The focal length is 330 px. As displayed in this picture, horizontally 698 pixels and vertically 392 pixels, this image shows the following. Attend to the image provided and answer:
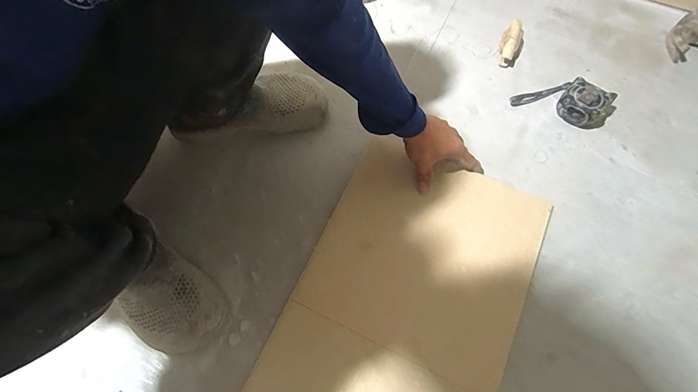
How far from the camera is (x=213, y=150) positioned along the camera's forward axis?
1.826 ft

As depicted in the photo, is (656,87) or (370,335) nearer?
(370,335)

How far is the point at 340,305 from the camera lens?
18.58 inches

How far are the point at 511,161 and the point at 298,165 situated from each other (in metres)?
0.356

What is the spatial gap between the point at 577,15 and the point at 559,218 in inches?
16.82

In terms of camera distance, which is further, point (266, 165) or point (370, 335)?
point (266, 165)

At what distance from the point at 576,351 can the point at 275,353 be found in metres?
0.408

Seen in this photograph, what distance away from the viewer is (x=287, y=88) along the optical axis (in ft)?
1.823

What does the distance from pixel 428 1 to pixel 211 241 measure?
24.03 inches

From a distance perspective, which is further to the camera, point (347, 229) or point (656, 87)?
point (656, 87)

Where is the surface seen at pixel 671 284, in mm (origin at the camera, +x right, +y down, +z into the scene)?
(455, 125, 466)

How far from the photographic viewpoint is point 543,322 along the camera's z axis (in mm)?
461

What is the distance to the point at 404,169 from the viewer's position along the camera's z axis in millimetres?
544

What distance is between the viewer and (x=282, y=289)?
486 millimetres

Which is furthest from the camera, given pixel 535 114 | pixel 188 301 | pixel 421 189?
pixel 535 114

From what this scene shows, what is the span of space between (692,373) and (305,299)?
51.8 cm

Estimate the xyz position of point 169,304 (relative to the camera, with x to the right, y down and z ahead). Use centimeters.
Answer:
(-24.0, 14.5, 44.2)

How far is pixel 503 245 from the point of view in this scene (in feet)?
1.603

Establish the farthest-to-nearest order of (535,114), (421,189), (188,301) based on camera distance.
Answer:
(535,114) > (421,189) > (188,301)

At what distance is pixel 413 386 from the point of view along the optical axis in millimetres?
432

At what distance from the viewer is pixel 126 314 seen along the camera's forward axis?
1.487ft

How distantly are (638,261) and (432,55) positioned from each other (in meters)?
0.468

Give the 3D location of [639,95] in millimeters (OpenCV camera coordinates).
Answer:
(511, -176, 580)
